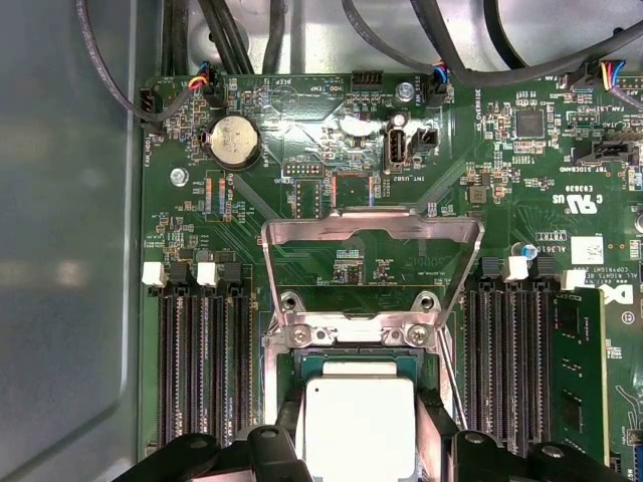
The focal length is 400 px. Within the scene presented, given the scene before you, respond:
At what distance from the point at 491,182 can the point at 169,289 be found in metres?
0.14

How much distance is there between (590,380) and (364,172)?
110 mm

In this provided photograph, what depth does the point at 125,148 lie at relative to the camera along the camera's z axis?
6.27 inches

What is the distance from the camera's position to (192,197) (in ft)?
0.54

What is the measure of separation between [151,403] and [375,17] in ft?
0.64

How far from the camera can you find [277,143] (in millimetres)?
166

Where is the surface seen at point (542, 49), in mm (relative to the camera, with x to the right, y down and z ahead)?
(101, -91, 179)

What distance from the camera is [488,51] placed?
7.05 inches

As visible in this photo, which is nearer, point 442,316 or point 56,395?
point 56,395

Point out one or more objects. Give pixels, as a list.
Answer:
- cpu cover (372, 219)

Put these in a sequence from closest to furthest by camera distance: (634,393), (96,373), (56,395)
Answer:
(56,395) → (96,373) → (634,393)

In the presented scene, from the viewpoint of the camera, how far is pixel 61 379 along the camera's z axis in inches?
4.74

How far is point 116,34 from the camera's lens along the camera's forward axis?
0.15 meters

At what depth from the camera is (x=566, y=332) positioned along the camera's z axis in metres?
0.15

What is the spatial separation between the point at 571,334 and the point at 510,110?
9.2cm

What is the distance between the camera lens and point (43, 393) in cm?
11.3

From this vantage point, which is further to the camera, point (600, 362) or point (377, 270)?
point (377, 270)

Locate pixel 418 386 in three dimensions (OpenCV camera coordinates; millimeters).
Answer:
(38, 53, 154)
